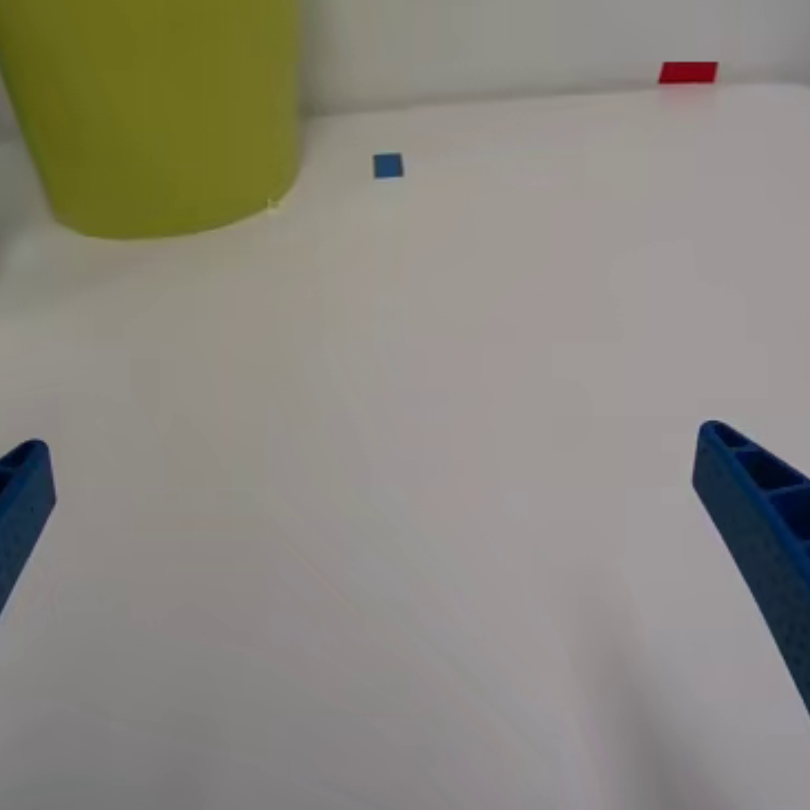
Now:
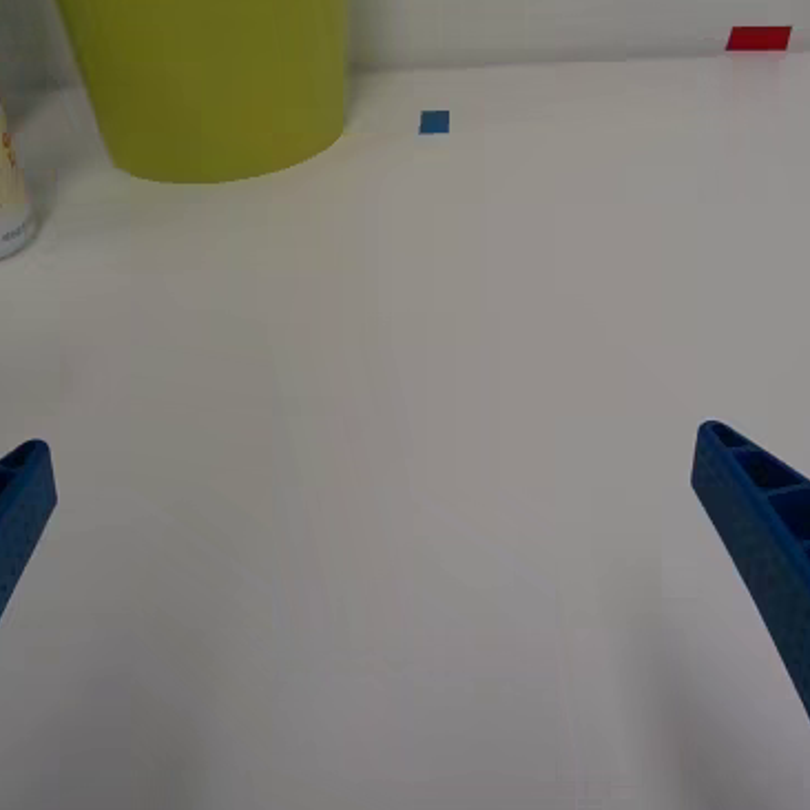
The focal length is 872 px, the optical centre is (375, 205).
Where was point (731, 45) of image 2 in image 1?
[663, 79]
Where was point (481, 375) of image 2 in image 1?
[479, 426]
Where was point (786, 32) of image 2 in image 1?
[713, 66]
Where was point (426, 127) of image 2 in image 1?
[379, 170]
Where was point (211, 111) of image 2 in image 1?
[166, 164]
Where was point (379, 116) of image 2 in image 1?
[331, 161]
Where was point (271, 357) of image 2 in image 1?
[258, 421]
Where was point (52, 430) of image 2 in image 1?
hidden
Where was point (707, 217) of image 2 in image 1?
[672, 251]
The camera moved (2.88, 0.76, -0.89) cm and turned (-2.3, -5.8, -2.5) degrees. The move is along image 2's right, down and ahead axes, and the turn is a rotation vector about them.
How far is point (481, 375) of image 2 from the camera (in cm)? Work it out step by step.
In image 1: (479, 426)
Lens distortion: small
Without the rotation = (479, 426) rotated by (2.3, 5.8, 2.5) degrees = (559, 399)
Disparity in x = 559 - 481 = 78 px
Pixels from centre = 559 - 375 = 184 px
Depth = (focal length * move right - pixels from centre * move ahead) / disparity = (872 * 2.88 - 184 * (-0.89)) / 78 = (2511.36 - (-163.76)) / 78 = 2675.12 / 78 = 34.3 cm
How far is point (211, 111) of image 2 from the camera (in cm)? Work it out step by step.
In image 1: (166, 164)
Lens distortion: small
Without the rotation = (166, 164) rotated by (2.3, 5.8, 2.5) degrees = (260, 123)
Disparity in x = 260 - 211 = 49 px
Pixels from centre = 260 - 375 = -115 px
Depth = (focal length * move right - pixels from centre * move ahead) / disparity = (872 * 2.88 - (-115) * (-0.89)) / 49 = (2511.36 - 102.35) / 49 = 2409.01 / 49 = 49.2 cm
